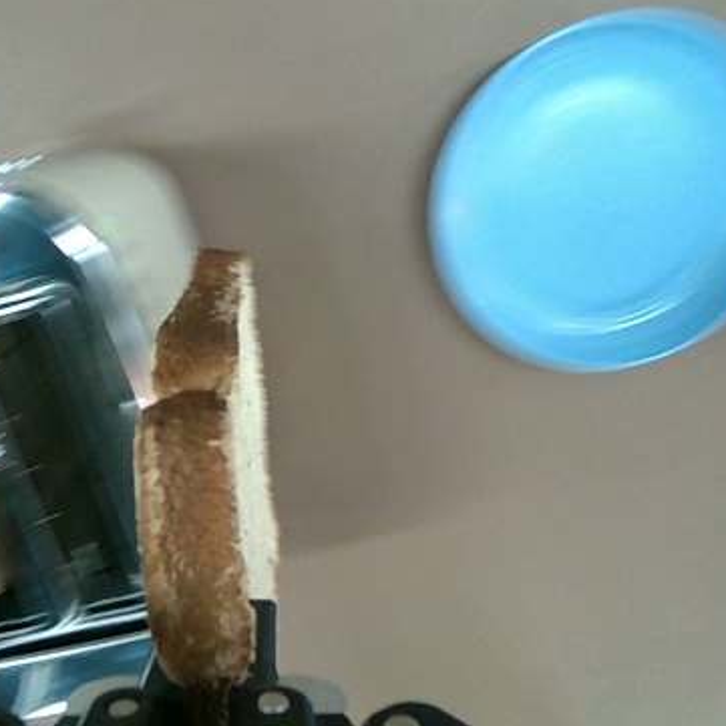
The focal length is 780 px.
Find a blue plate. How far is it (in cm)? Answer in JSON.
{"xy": [618, 196], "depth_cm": 45.0}
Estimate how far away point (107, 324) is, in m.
0.306
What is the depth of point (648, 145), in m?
0.440
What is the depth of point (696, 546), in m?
0.527
